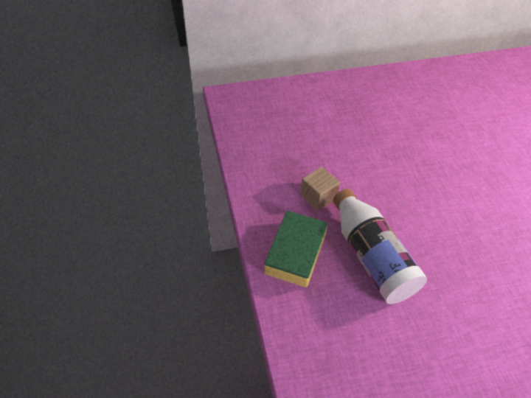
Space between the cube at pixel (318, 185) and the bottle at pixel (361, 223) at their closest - 1.2 centimetres
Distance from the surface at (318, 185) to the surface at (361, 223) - 9.0 centimetres
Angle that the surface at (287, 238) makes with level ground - 0°
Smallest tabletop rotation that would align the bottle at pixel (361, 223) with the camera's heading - 25°
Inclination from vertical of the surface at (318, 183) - 90°
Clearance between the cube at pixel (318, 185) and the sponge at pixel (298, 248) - 3.3 centimetres
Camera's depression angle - 51°
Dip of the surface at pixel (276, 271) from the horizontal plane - 89°
